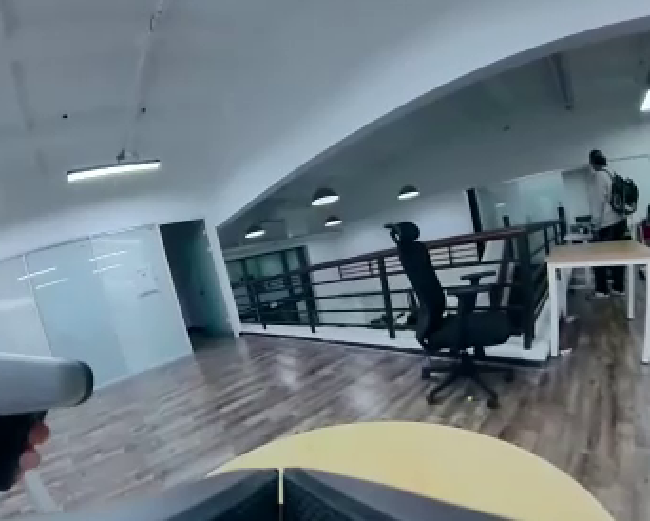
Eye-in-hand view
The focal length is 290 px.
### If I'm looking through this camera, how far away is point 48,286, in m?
about 3.15 m

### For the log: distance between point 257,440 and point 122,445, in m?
about 1.19 m

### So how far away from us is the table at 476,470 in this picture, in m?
about 0.31 m

